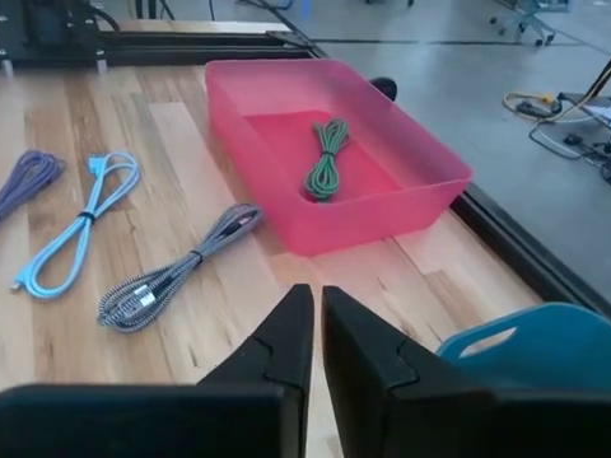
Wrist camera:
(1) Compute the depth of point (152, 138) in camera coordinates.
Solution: 44.1 cm.
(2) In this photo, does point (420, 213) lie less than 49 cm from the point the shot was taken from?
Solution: Yes.
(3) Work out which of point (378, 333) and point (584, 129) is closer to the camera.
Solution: Point (378, 333).
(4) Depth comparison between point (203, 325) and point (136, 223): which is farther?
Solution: Point (136, 223).
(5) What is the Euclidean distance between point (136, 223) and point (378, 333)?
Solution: 31.4 cm.
